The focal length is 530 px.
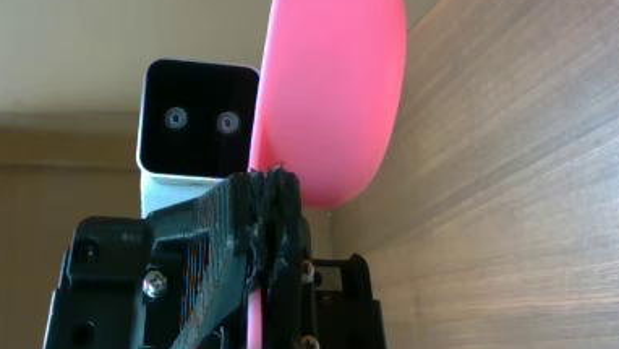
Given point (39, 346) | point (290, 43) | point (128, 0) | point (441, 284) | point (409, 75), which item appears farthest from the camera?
point (39, 346)

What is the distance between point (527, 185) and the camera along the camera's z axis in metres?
0.536

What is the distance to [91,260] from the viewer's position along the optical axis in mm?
150

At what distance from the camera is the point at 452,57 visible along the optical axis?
0.649 metres

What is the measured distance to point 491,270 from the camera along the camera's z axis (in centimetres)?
58.2

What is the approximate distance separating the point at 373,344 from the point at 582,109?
390 millimetres

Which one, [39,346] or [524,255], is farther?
[39,346]

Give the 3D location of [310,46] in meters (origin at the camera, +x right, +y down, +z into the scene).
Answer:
(0.000, -0.027, 0.112)

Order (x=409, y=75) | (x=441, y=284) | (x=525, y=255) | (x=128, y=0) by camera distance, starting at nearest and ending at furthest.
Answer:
(x=525, y=255), (x=128, y=0), (x=441, y=284), (x=409, y=75)

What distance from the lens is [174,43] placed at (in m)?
0.674

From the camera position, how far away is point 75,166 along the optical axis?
33.94 inches

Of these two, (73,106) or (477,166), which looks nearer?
(477,166)

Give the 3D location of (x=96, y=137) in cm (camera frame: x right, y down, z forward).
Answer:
(-37.0, -6.5, 87.6)

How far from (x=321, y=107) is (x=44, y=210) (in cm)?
85.3

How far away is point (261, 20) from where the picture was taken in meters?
0.649

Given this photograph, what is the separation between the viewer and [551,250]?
50.5cm

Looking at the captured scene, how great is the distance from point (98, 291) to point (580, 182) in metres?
0.438

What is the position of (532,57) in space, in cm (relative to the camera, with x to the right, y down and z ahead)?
(21.3, -11.3, 53.0)

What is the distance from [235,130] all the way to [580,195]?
0.391 m

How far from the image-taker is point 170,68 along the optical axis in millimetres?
181

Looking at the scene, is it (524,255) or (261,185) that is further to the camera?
(524,255)

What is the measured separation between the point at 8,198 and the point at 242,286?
0.885 metres

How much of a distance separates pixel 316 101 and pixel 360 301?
0.281ft
